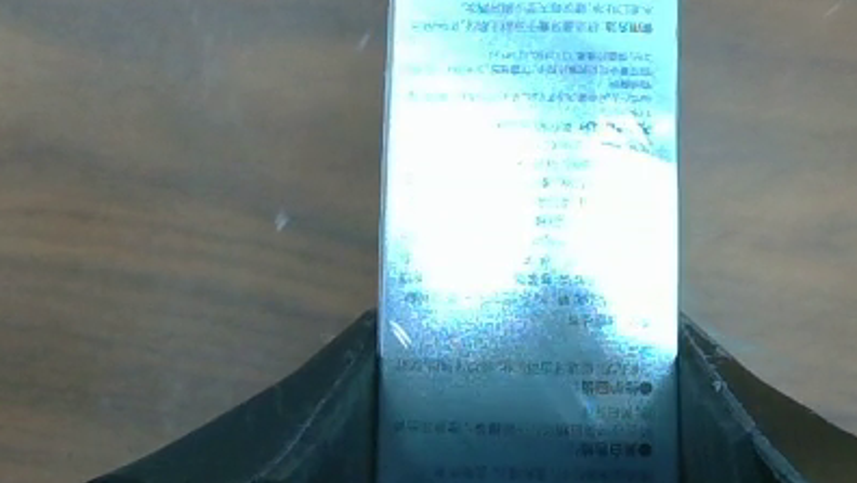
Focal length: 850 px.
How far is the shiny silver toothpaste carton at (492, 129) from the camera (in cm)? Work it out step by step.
True span: about 4.4 cm
Edge pixels: (384, 129), (676, 129)
Apparent span = 676 - 384 = 292 px
Depth = focal length * true span / apparent span = 850 * 4.4 / 292 = 12.8 cm
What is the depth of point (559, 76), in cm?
12.9
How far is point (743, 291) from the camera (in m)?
0.207
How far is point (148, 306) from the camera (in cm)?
19.6
